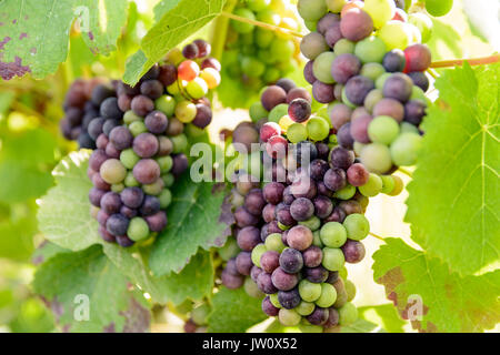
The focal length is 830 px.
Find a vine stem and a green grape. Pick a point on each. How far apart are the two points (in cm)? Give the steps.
Vine stem: pixel (261, 24), depth ≈ 45.1 cm
Green grape: pixel (406, 149), depth ≈ 33.7 cm
Offset in the image plane ≈ 9.2 cm
Depth offset = 45.1 − 33.7 = 11.4 cm
Straight-line distance = √(offset in the image plane² + depth offset²) = √(9.2² + 11.4²) = 14.6 cm
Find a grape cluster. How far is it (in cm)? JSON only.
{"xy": [301, 217], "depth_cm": 39.8}
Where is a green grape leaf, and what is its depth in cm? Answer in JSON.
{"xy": [90, 292], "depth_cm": 51.0}
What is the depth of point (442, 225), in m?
0.375
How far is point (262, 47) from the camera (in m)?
0.526
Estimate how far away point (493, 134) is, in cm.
39.8
